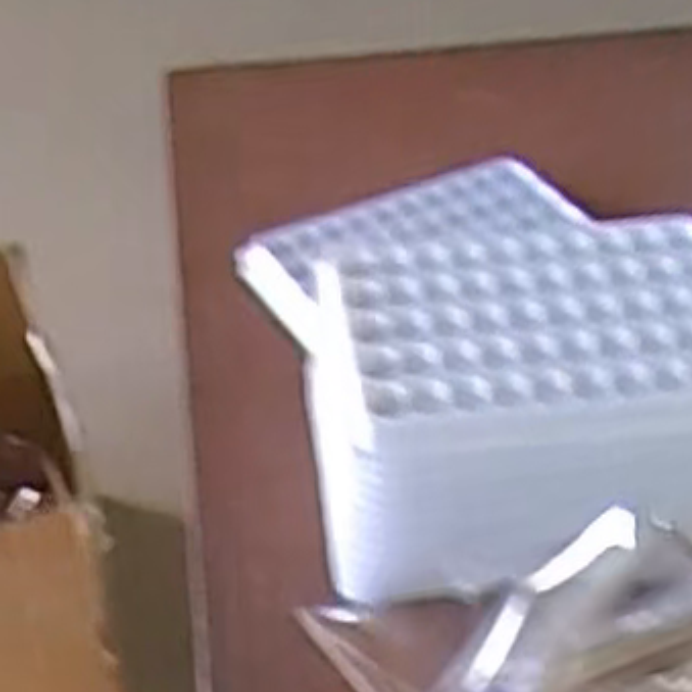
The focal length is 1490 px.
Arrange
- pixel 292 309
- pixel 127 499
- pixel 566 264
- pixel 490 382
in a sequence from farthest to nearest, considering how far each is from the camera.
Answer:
pixel 127 499 > pixel 292 309 > pixel 566 264 > pixel 490 382

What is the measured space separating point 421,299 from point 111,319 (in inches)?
42.80

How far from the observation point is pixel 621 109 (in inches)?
28.84

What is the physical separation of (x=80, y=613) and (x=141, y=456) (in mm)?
435

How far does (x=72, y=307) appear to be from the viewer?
4.951ft

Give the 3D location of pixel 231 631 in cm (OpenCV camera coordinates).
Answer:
(-3.4, 8.6, 44.8)

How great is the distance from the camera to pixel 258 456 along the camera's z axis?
0.480m

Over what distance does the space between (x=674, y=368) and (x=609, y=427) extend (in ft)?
0.091

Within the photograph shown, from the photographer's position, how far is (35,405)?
4.253 ft

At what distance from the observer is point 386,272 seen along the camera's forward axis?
18.24 inches

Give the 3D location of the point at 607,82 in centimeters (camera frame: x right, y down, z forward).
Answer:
(12.7, -12.8, 72.8)

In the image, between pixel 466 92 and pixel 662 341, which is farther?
pixel 466 92

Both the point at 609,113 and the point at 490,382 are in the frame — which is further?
the point at 609,113

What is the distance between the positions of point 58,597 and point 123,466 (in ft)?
1.502

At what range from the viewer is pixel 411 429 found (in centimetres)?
41.5

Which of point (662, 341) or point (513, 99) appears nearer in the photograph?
point (662, 341)

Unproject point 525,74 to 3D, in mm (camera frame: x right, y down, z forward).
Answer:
(86, -131, 722)

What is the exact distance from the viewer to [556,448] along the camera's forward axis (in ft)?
1.377

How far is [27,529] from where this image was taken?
3.421ft

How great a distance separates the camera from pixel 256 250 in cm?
57.6

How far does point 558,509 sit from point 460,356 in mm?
52

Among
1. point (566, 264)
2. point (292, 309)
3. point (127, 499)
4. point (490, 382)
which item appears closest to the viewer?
point (490, 382)

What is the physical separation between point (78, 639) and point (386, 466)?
28.64 inches
